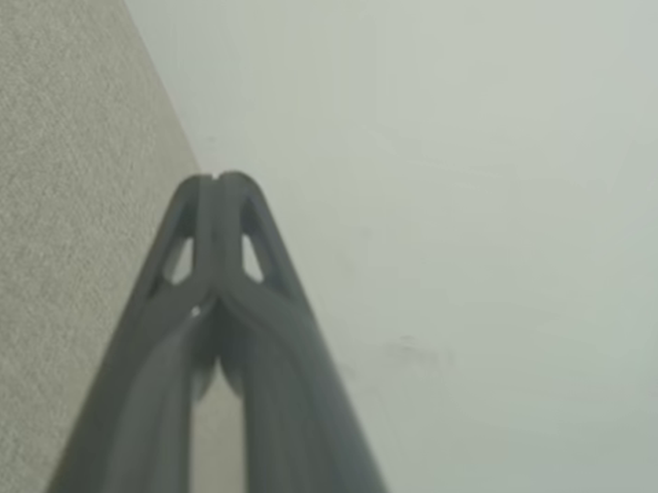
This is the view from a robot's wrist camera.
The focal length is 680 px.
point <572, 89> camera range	70 cm
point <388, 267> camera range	85 cm
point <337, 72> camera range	66 cm
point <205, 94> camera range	67 cm
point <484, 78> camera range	68 cm
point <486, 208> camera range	80 cm
